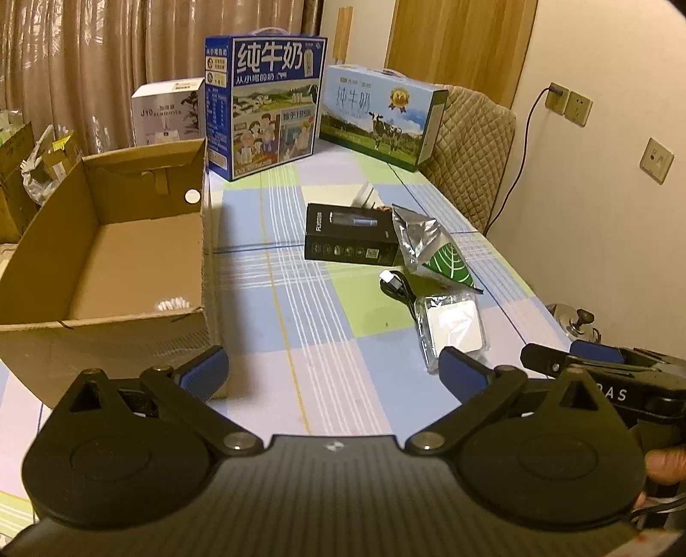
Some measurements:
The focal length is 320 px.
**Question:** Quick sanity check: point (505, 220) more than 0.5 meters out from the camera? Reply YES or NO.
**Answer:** YES

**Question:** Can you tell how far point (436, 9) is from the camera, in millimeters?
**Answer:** That's 619 millimeters.

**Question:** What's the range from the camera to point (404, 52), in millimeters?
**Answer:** Close to 703 millimeters.

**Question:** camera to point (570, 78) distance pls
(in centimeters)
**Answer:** About 62.6 centimeters.

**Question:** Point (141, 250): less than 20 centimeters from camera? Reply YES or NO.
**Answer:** NO

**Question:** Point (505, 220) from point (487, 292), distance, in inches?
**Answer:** Around 29.4 inches, point to point.

